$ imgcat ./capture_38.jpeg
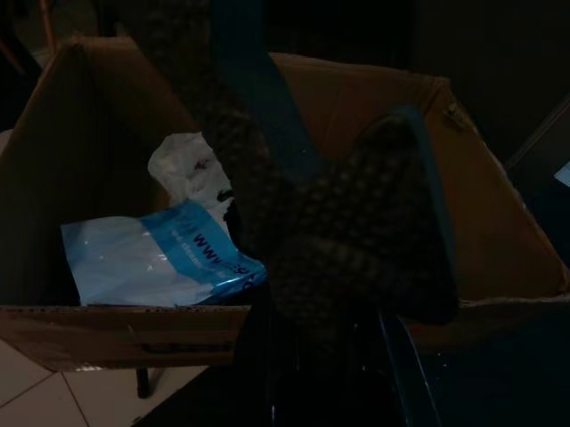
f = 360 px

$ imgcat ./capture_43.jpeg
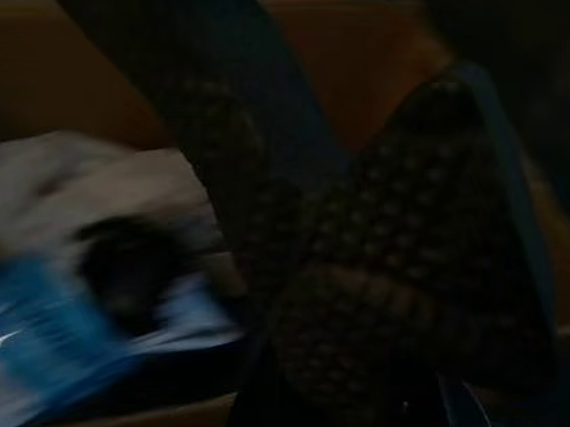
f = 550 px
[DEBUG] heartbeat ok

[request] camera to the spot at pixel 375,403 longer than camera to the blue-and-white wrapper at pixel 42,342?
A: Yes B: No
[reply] B
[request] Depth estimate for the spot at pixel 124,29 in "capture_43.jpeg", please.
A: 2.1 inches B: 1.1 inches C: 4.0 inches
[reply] A
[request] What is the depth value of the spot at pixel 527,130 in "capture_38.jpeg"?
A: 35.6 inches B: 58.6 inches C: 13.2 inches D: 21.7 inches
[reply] D
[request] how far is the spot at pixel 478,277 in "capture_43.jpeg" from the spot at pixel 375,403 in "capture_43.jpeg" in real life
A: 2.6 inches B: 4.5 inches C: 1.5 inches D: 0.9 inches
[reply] D
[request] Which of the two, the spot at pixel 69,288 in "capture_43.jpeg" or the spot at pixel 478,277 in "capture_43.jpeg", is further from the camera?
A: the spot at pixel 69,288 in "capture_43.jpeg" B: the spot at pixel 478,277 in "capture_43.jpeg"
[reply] A
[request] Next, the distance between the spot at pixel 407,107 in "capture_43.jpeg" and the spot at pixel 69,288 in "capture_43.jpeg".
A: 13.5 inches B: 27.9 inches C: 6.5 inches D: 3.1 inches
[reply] A
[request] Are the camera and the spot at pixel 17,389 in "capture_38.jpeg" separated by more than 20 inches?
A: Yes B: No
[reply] A
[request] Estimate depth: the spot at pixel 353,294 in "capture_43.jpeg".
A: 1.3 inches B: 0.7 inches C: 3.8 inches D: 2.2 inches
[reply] D
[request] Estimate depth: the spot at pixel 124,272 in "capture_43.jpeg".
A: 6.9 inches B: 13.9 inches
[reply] B
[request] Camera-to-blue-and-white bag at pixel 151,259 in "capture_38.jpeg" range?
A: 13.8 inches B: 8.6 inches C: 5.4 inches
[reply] A
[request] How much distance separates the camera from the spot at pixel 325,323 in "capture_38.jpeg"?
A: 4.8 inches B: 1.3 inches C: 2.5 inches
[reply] C
